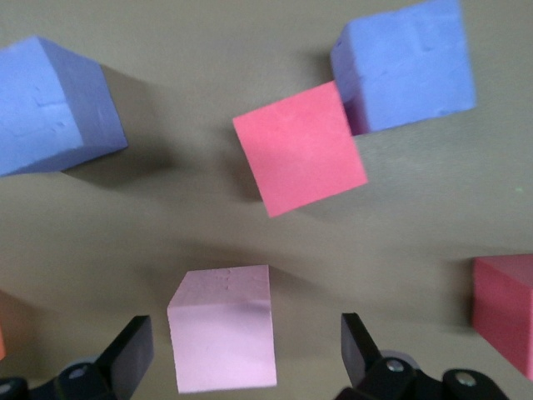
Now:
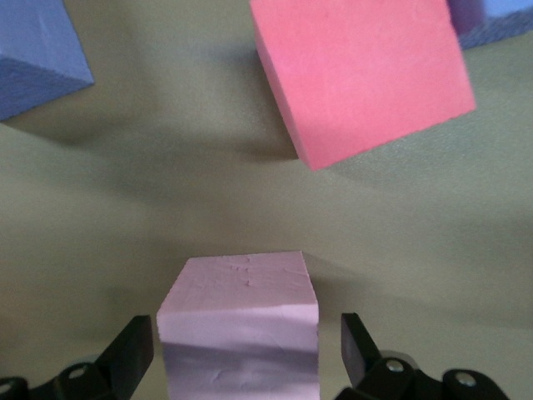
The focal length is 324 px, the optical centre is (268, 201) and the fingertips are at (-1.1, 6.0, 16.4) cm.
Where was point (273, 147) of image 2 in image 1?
[252, 192]
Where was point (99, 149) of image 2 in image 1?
[129, 191]
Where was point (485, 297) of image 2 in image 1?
[407, 300]
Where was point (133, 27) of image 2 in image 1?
[157, 110]
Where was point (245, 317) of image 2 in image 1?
[224, 309]
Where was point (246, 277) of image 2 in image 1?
[226, 284]
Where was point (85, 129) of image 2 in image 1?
[119, 177]
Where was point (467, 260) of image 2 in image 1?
[392, 274]
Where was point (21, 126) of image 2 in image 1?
[74, 174]
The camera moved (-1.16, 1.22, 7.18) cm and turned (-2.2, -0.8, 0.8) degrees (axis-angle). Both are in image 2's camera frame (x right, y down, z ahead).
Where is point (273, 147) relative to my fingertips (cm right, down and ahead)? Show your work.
In image 1: (252, 192)
Lens distortion: small
Corrected for the turn = (252, 192) rotated by (2.2, 0.8, -0.8) degrees = (256, 180)
Disparity in y = 180 − 147 = 33 px
Pixels from centre = 180 − 201 = -21 px
Depth = (focal length × move down − pixels from centre × move ahead) ÷ disparity = (324 × 1.22 − (-21) × 7.18) ÷ 33 = (395.28 − (-150.78)) ÷ 33 = 546.06 ÷ 33 = 16.5 cm
Right of the camera = (x − centre x) × depth ÷ focal length = (273 − 268) × 16.5 ÷ 324 = 0.3 cm
Down from the camera = (y − centre y) × depth ÷ focal length = (147 − 201) × 16.5 ÷ 324 = -2.8 cm
Offset = (right, down, depth) − fingertips = (0.3, -2.8, 16.5) − (-1.1, 6.0, 16.4) = (1.4, -8.8, 0.1) cm
Is that point where the fingertips would close? no
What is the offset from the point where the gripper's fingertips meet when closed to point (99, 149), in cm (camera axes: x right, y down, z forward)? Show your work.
In image 1: (129, 191)
Lens distortion: small
Corrected for the turn = (129, 191) rotated by (2.2, 0.8, -0.8) degrees = (134, 181)
Disparity in x = 134 − 99 = 35 px
Pixels from centre = 134 − 268 = -134 px
Depth = (focal length × move right − pixels from centre × move ahead) ÷ disparity = (324 × (-1.16) − (-134) × 7.18) ÷ 35 = (-375.84 − (-962.12)) ÷ 35 = 586.28 ÷ 35 = 16.8 cm
Right of the camera = (x − centre x) × depth ÷ focal length = (99 − 268) × 16.8 ÷ 324 = -8.8 cm
Down from the camera = (y − centre y) × depth ÷ focal length = (149 − 201) × 16.8 ÷ 324 = -2.7 cm
Offset = (right, down, depth) − fingertips = (-8.8, -2.7, 16.8) − (-1.1, 6.0, 16.4) = (-7.7, -8.7, 0.4) cm
Is that point where the fingertips would close? no
